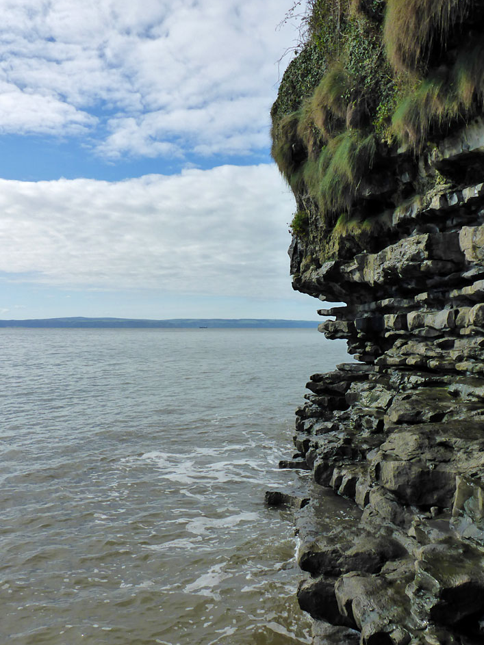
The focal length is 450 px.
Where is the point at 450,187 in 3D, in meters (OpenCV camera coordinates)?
(4.31, -2.80, 9.26)

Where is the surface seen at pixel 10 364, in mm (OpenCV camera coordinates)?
(-22234, 4021, 43770)

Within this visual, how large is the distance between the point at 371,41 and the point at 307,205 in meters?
5.25

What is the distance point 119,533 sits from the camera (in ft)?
28.9

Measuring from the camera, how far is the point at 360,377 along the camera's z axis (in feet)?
43.6

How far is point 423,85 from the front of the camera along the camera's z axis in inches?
349

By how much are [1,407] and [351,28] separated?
65.9 feet

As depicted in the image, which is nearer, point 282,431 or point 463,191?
point 463,191

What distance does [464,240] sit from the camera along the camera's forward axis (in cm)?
888

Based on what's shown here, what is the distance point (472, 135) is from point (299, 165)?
24.7 feet

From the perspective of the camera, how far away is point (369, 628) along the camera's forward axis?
422cm

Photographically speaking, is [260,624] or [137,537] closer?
[260,624]

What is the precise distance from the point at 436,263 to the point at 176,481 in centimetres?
823

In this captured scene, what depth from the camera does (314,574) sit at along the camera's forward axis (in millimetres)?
5501

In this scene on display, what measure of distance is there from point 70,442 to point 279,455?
699cm

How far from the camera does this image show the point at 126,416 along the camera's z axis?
19.4m

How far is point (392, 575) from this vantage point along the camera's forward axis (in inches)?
190

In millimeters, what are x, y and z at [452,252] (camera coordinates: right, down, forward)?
(4380, -1453, 9317)

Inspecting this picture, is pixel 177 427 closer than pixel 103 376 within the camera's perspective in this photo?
Yes

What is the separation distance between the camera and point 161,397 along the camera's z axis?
961 inches

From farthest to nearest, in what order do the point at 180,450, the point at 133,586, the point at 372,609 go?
1. the point at 180,450
2. the point at 133,586
3. the point at 372,609

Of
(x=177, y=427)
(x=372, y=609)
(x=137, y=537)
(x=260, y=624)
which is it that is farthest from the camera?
(x=177, y=427)

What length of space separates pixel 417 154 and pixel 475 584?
8642 mm
